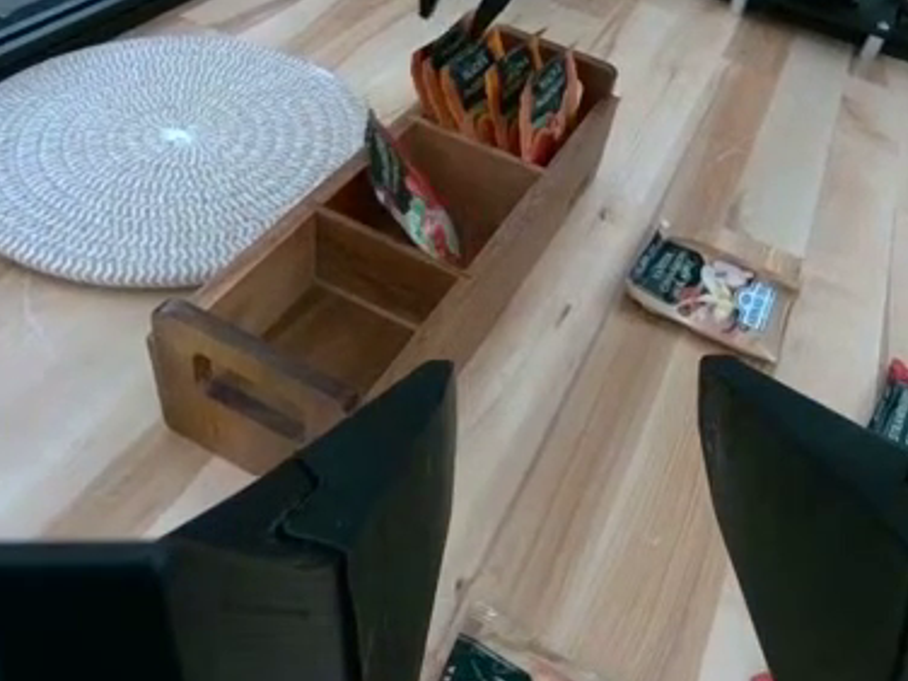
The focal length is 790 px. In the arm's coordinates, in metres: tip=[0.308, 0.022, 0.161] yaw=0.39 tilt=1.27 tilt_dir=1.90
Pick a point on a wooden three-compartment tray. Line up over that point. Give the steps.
Wooden three-compartment tray: pixel (332, 305)
Spot straight below the gripper: below the picture
Gap right in the picture ≈ -0.058 m
Gap up in the picture ≈ 0.167 m
Picture right, in the arm's axes = (cos(yaw), sin(yaw)) = (cos(0.39), sin(0.39)) = (0.925, 0.380)
Picture up, in the arm's axes = (-sin(yaw), cos(yaw)) = (-0.380, 0.925)
Move = gap right × picture right + gap up × picture up = -0.058 × (0.925, 0.380) + 0.167 × (-0.380, 0.925) = (-0.117, 0.132) m
New position = tip + move = (0.308, 0.022) + (-0.117, 0.132) = (0.191, 0.154) m
Length of the move = √((-0.117)² + 0.132²) = 0.176 m
Lined up before the move (within 0.02 m)? 0.176 ≥ 0.02, so no
